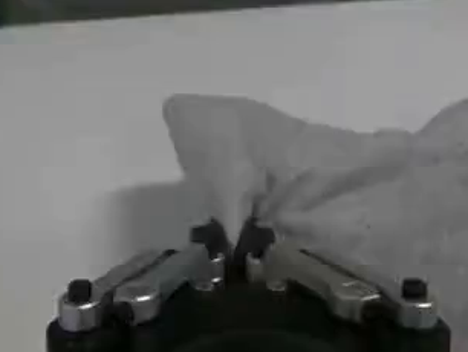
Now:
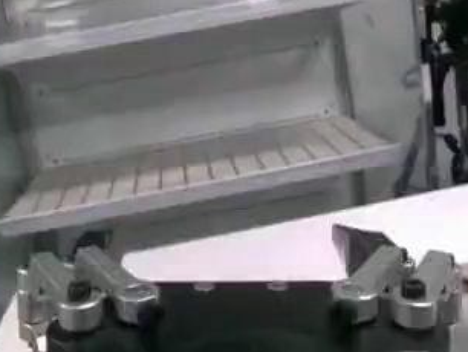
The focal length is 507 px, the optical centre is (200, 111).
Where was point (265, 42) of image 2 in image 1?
out of view
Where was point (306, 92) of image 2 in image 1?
out of view
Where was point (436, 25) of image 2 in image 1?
out of view
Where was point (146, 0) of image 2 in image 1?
out of view
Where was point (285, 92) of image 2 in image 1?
out of view
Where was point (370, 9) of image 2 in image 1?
out of view
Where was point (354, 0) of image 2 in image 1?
out of view
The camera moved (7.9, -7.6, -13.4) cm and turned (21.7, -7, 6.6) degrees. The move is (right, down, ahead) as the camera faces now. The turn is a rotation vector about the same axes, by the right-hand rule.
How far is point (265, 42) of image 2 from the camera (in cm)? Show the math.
In image 1: out of view, so can't triangulate
Estimated depth ≈ 144.6 cm
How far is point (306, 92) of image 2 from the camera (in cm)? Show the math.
In image 1: out of view, so can't triangulate
Estimated depth ≈ 147.7 cm
